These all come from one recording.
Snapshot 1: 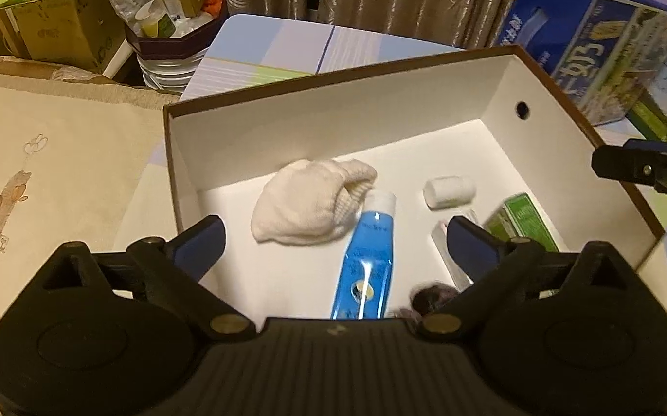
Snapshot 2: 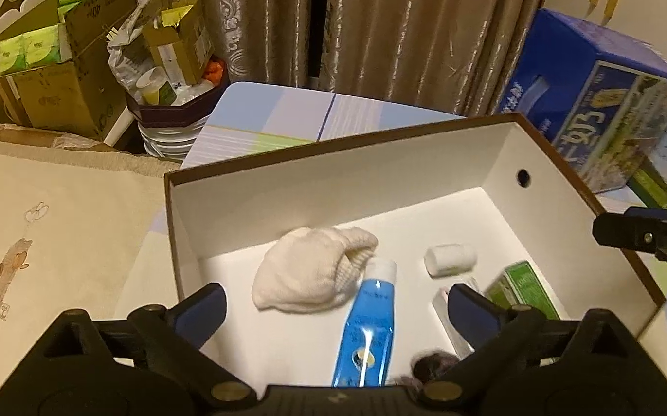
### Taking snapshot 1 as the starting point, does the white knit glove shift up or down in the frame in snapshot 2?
down

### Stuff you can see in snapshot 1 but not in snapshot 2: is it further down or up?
down

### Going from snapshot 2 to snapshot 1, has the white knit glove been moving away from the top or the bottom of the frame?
the bottom

